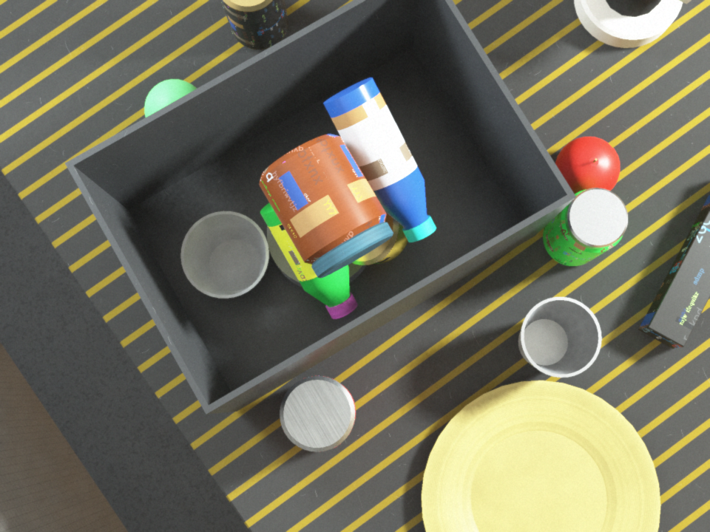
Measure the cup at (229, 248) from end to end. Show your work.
Physical span: about 9.0 cm
Opposite edges: (193, 285), (255, 223)
Span in pixels = sqrt((255 - 193)^2 + (285 - 223)^2) = 88 px
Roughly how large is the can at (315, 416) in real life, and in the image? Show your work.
Physical span: about 7.3 cm
Opposite edges: (300, 447), (334, 380)
Span in pixels = sqrt((334 - 300)^2 + (447 - 380)^2) = 75 px
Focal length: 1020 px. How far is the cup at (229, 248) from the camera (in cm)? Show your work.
Distance = focal length * physical span / span in pixels = 1020 * 9.0 / 88 = 104.3 cm
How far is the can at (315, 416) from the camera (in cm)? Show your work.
Distance = focal length * physical span / span in pixels = 1020 * 7.3 / 75 = 99.3 cm
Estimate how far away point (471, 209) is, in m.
1.13
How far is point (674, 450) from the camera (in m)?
1.09
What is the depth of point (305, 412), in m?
0.99
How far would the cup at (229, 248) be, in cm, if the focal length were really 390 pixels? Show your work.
Distance = focal length * physical span / span in pixels = 390 * 9.0 / 88 = 39.9 cm
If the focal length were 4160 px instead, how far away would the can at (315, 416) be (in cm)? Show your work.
Distance = focal length * physical span / span in pixels = 4160 * 7.3 / 75 = 404.9 cm
